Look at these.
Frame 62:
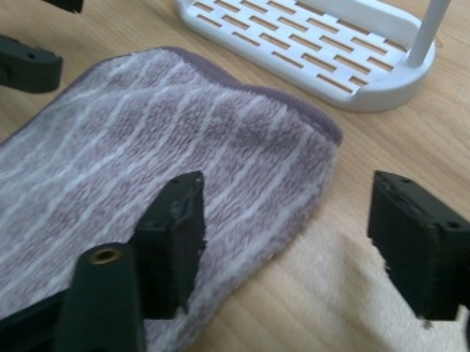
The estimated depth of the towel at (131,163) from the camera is 15.3 cm.
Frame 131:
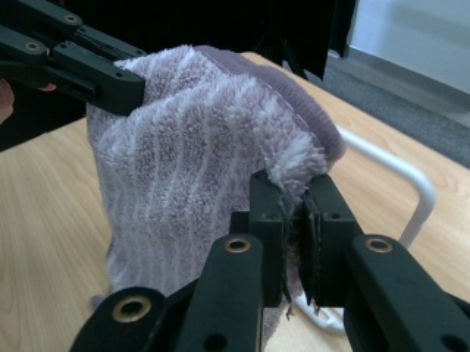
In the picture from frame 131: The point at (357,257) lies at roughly 6.7 cm from the camera.
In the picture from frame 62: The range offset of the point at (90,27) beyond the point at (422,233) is 15.6 cm.
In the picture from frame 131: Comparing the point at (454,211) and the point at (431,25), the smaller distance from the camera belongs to the point at (454,211).
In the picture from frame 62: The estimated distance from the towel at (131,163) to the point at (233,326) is 8.5 cm.
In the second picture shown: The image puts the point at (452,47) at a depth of 136.6 cm.
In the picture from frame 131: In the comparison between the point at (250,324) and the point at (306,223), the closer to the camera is the point at (250,324).
